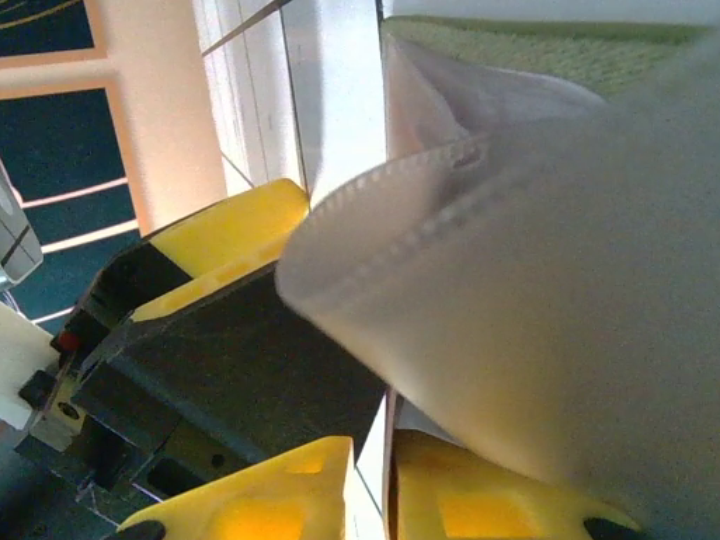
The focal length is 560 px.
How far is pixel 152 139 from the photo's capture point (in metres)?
0.653

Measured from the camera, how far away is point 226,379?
108 mm

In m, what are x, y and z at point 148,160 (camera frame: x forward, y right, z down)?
(0.659, -0.254, -0.131)

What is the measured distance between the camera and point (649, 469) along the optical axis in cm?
6.4

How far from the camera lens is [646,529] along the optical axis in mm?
67

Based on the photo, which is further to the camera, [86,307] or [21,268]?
[86,307]

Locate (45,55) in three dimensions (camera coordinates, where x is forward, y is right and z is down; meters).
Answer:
(0.596, -0.346, -0.236)

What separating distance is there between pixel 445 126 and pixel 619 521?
0.067 metres

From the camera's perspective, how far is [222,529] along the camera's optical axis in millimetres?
70

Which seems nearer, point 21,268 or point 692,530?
point 692,530

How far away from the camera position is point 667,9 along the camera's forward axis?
0.174ft

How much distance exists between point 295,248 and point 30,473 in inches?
4.00

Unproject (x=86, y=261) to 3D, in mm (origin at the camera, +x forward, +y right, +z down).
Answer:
(674, -336, -10)

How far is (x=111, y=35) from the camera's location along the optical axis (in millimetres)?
608

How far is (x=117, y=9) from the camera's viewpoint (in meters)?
0.602

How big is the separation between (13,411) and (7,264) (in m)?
0.038

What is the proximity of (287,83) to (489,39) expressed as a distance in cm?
15.2

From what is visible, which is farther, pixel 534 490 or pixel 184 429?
pixel 184 429

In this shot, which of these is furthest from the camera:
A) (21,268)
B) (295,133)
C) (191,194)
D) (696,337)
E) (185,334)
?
(191,194)

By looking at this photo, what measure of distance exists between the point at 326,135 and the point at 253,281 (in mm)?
90

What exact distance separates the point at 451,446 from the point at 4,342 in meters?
0.131

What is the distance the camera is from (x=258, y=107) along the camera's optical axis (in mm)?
297

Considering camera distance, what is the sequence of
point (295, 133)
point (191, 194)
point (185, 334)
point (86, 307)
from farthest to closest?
point (191, 194) → point (295, 133) → point (86, 307) → point (185, 334)
